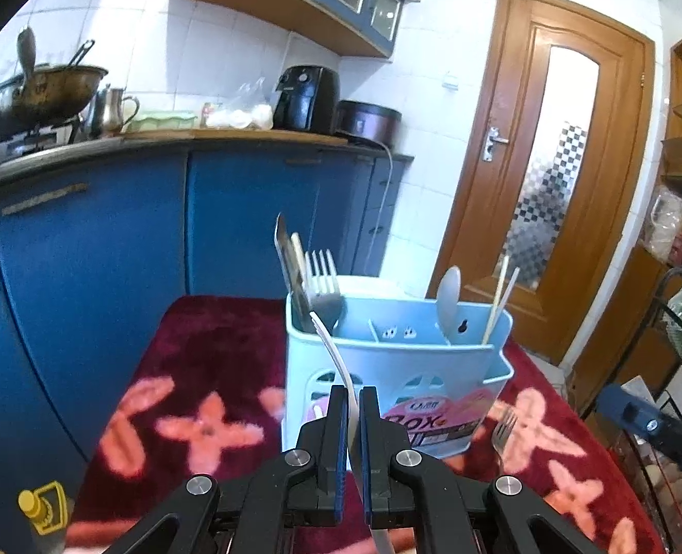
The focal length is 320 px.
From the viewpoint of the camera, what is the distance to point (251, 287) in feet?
2.76

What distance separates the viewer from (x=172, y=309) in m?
0.43

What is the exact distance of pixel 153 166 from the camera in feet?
1.53

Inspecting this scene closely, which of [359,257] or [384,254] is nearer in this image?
[359,257]

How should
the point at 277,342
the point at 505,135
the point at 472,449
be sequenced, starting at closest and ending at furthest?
the point at 472,449, the point at 277,342, the point at 505,135

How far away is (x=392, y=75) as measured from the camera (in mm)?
1431

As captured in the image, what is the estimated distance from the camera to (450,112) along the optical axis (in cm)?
136.5

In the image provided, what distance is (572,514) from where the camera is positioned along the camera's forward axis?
0.18 metres

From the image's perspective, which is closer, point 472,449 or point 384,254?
point 472,449

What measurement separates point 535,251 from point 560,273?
173mm

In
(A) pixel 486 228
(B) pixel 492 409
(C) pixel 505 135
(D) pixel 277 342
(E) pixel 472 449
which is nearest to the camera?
(E) pixel 472 449

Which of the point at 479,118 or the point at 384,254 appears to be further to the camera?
the point at 384,254

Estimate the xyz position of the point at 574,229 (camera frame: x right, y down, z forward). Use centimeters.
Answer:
(111.3, -26.6, 122.7)

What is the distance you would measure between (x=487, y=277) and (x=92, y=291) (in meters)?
1.61

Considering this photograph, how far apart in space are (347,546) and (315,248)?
0.96 metres

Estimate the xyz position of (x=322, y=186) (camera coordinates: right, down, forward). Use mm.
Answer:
(-59, -286, 975)

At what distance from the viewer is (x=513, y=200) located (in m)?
1.35

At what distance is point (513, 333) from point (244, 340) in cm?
155.7

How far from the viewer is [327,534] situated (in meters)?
0.18

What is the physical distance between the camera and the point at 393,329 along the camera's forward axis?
262mm

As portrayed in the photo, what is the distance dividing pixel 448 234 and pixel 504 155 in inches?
19.75

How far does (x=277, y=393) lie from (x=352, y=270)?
113.3cm

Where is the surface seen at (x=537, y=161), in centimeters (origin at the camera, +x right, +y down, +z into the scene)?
(91.4, -57.8, 123.8)
